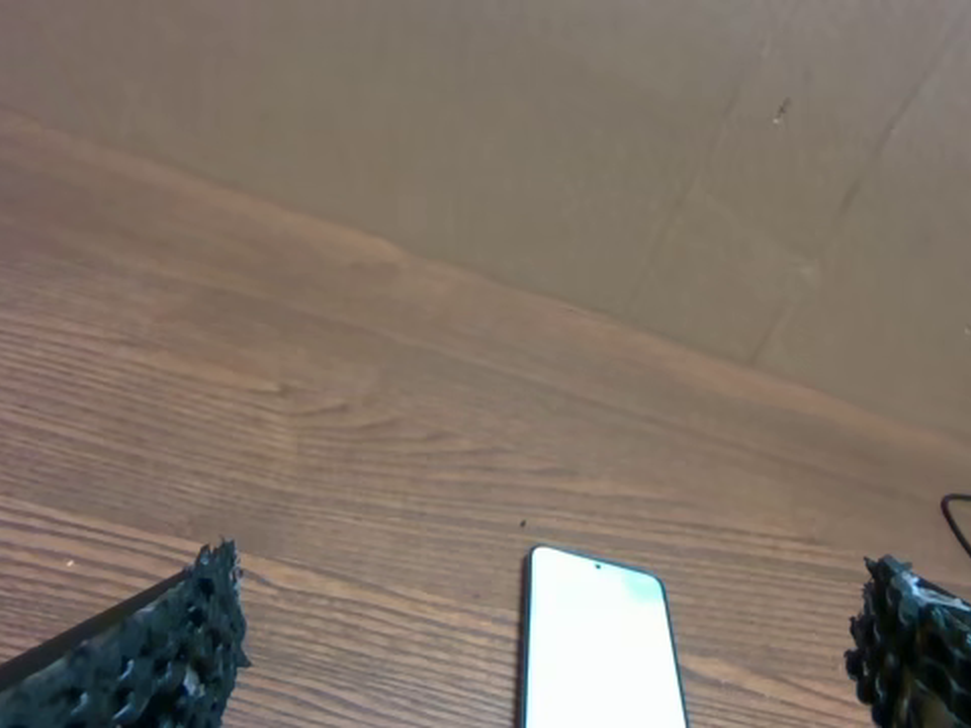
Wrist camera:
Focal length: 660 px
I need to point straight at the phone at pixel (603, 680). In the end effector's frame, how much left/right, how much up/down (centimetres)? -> It's 2.0cm right and 17.7cm down in the gripper's frame.
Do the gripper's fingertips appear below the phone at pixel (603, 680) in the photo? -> No.
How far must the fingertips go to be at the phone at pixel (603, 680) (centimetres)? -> Something like 21.8cm.
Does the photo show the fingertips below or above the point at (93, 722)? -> In the photo, the fingertips are above the point at (93, 722).
